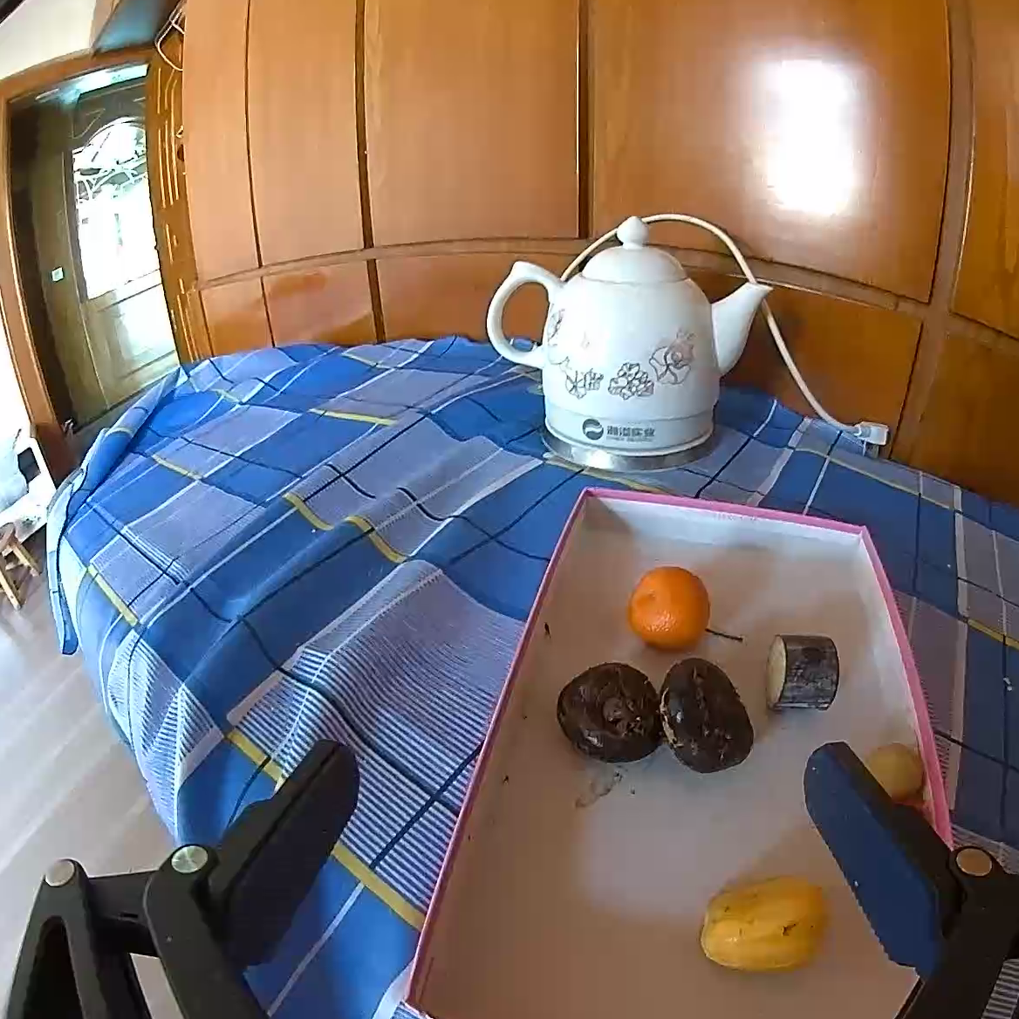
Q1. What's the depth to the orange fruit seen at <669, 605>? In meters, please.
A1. 0.253 m.

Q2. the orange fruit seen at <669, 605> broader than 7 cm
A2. No.

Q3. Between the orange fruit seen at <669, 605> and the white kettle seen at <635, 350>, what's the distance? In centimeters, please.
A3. 21.2 cm.

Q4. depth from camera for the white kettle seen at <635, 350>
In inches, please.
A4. 14.3 in.

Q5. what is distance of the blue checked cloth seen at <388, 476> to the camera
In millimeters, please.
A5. 406 mm.

